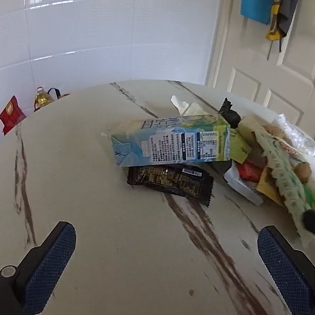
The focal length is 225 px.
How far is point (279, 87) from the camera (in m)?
1.05
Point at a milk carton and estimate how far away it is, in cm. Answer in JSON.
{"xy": [172, 144], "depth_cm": 27.6}
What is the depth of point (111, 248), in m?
0.23
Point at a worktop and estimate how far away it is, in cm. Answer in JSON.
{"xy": [129, 269], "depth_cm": 21.4}
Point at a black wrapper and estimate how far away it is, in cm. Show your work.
Pixel: (170, 180)
Opposite edges: (132, 167), (212, 189)
Apparent size = √((212 − 132)² + (189 − 167)²) = 83 px
True size ≈ 10.9 cm
Distance = focal length × true size / apparent size = 225 × 10.9 / 83 = 29.5 cm
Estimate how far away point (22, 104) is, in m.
1.10
